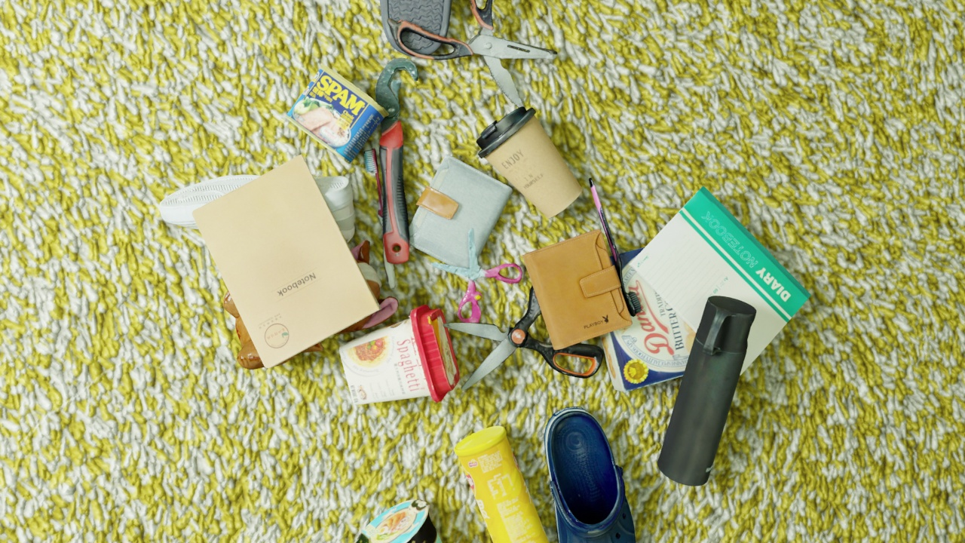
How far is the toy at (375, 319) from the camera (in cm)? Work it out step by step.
Edge pixels: (237, 361), (397, 300)
Real size across the line of sight: about 21.2 cm
Size in the image = sqrt((397 - 237)^2 + (361 - 300)^2) = 171 px
Focal length: about 690 px
Distance from the camera = focal length * real size / size in the image = 690 * 21.2 / 171 = 85.5 cm
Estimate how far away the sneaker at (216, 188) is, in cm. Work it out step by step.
Edge pixels: (158, 206), (354, 209)
Real size across the line of sight: about 24.5 cm
Size in the image = sqrt((354 - 158)^2 + (209 - 206)^2) = 196 px
Distance from the camera = focal length * real size / size in the image = 690 * 24.5 / 196 = 86.2 cm
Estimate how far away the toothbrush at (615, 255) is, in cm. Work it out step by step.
Edge pixels: (591, 178), (636, 314)
Real size across the line of sight: about 18.6 cm
Size in the image = sqrt((636 - 591)^2 + (314 - 178)^2) = 143 px
Distance from the camera = focal length * real size / size in the image = 690 * 18.6 / 143 = 89.7 cm
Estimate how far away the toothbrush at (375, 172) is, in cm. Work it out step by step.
Edge pixels: (368, 147), (396, 286)
Real size across the line of sight: about 18.7 cm
Size in the image = sqrt((396 - 368)^2 + (286 - 147)^2) = 142 px
Distance from the camera = focal length * real size / size in the image = 690 * 18.7 / 142 = 90.9 cm
